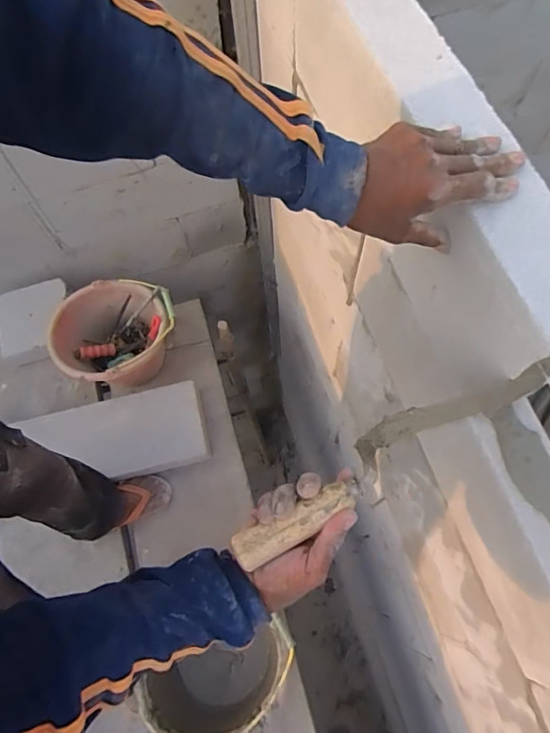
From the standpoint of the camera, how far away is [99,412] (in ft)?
4.20

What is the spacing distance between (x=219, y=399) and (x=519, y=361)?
1.04 meters

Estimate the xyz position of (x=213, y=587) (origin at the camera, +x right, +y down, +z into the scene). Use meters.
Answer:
(-0.054, 0.195, 0.432)

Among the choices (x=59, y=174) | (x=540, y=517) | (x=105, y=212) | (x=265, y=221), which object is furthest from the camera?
(x=265, y=221)

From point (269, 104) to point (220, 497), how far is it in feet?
3.46

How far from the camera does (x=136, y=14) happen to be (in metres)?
0.30

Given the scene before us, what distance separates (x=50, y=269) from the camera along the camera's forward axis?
1530mm

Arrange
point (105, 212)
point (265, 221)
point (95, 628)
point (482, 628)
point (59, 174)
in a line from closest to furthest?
point (95, 628)
point (482, 628)
point (59, 174)
point (105, 212)
point (265, 221)

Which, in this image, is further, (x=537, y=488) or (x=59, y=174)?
(x=59, y=174)

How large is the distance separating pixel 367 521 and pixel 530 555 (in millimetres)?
1007

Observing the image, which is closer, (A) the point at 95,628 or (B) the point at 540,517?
(A) the point at 95,628

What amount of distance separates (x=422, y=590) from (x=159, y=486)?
0.68 metres

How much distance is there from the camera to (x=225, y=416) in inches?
53.88

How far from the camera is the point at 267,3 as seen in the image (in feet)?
2.80

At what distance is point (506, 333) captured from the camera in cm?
42.4

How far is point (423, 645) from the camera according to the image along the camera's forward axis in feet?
4.13

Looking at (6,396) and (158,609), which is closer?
(158,609)

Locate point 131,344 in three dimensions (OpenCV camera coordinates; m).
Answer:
(-0.415, -0.064, 1.416)

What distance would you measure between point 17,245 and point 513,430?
138.7cm

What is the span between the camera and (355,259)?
0.80m

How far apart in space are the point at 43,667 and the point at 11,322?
1286 mm

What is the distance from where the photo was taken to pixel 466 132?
17.87 inches

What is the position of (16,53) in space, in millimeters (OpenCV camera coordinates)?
(-141, -171, 267)
